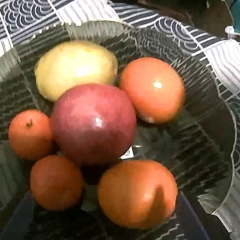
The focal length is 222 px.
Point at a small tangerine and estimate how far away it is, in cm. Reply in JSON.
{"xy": [29, 135], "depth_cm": 18.1}
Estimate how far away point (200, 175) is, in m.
0.208
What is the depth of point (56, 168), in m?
0.168
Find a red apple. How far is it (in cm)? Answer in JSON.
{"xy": [94, 123], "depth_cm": 15.9}
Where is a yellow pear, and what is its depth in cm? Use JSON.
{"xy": [76, 68], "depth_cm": 18.7}
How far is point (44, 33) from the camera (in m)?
0.221
